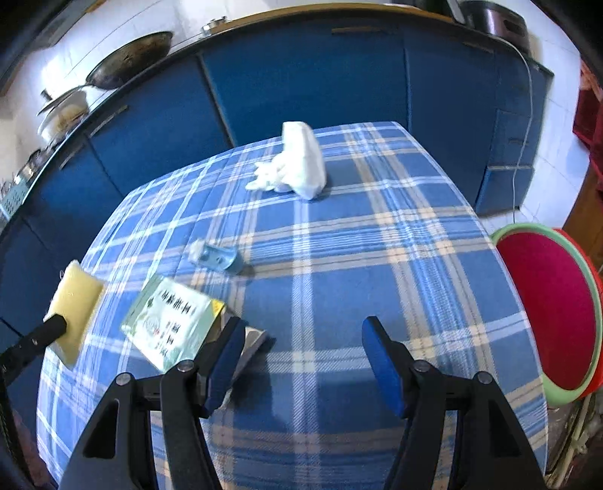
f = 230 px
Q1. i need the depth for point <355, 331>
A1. Judging by eye, point <355, 331> is 12.4 cm from the camera.

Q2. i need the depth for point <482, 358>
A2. Judging by eye, point <482, 358> is 9.2 cm from the camera.

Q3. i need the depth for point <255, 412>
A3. Judging by eye, point <255, 412> is 10.5 cm from the camera.

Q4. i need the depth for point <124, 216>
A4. Judging by eye, point <124, 216> is 30.8 cm from the camera.

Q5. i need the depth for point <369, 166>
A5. Judging by eye, point <369, 166> is 22.4 cm from the camera.

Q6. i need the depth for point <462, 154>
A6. Judging by eye, point <462, 154> is 56.5 cm from the camera.

